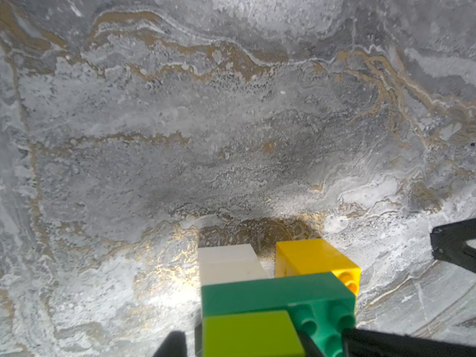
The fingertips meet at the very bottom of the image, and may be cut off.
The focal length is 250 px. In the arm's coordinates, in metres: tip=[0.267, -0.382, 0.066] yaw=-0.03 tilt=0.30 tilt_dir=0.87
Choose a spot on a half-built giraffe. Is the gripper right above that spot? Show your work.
Half-built giraffe: pixel (269, 295)
Spot straight below the gripper: (239, 347)
Error right in the picture ≈ 0.012 m
Error up in the picture ≈ 0.019 m
Picture right, in the arm's axes = (cos(yaw), sin(yaw)) = (cos(-0.03), sin(-0.03)) = (1.000, -0.030)
Picture up, in the arm's axes = (-sin(yaw), cos(yaw)) = (0.030, 1.000)
Move = error right × picture right + error up × picture up = 0.012 × (1.000, -0.030) + 0.019 × (0.030, 1.000) = (0.013, 0.019) m
Goal = tip + move = (0.267, -0.382) + (0.013, 0.019) = (0.280, -0.363) m
Length of the move = √(0.013² + 0.019²) = 0.023 m
Lined up (within 0.02 m)? 0.023 ≥ 0.02, so no
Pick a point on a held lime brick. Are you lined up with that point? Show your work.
Held lime brick: pixel (249, 337)
Spot straight below the gripper: (239, 347)
Error right in the picture ≈ 0.000 m
Error up in the picture ≈ 0.018 m
Picture right, in the arm's axes = (cos(yaw), sin(yaw)) = (cos(-0.03), sin(-0.03)) = (1.000, -0.030)
Picture up, in the arm's axes = (-sin(yaw), cos(yaw)) = (0.030, 1.000)
Move = error right × picture right + error up × picture up = 0.000 × (1.000, -0.030) + 0.018 × (0.030, 1.000) = (0.001, 0.018) m
Goal = tip + move = (0.267, -0.382) + (0.001, 0.018) = (0.268, -0.364) m
Length of the move = √(0.001² + 0.018²) = 0.018 m
Lined up (within 0.02 m)? 0.018 < 0.02, so yes
